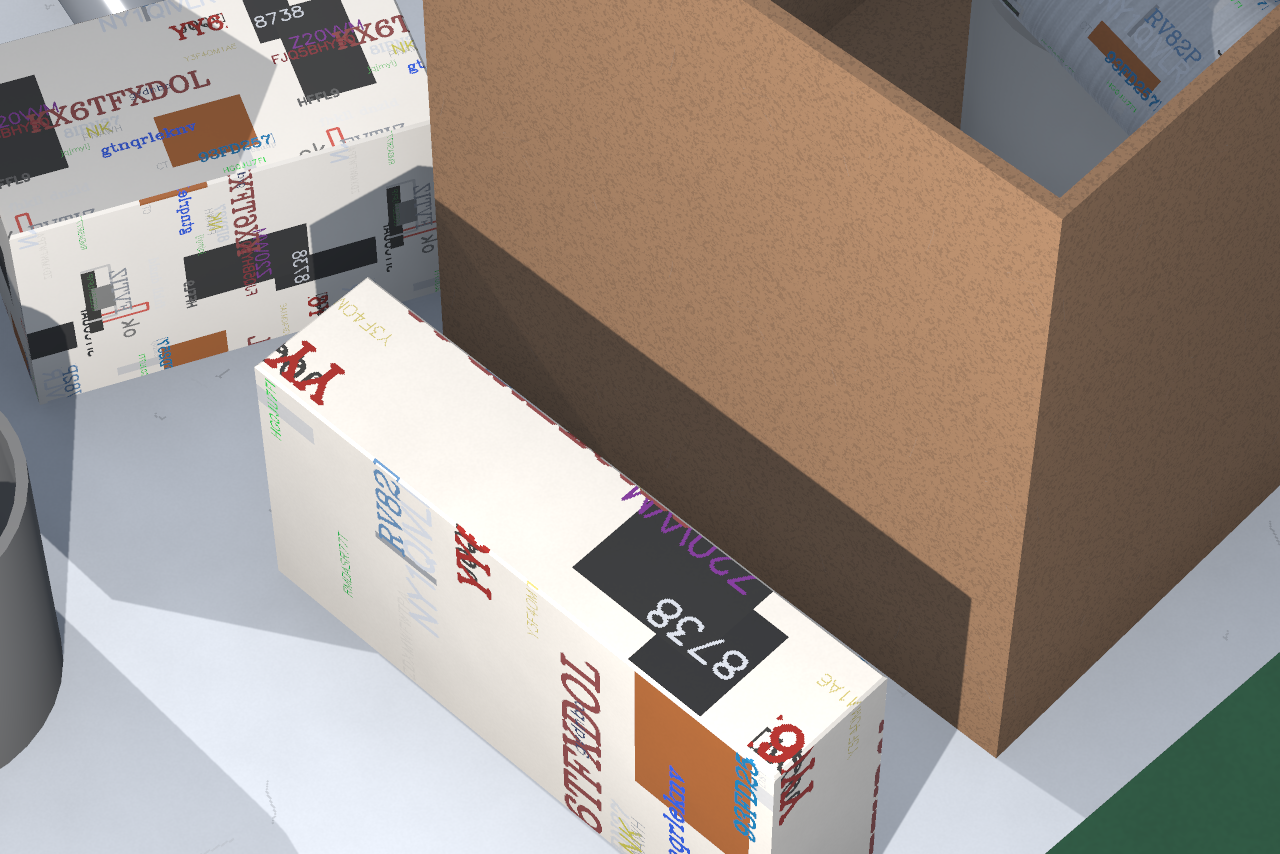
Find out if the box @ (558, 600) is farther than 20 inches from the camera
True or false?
True
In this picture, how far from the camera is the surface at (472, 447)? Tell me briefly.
Maybe 42.0 inches.
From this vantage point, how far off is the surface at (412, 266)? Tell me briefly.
The surface at (412, 266) sits about 47.1 inches away.
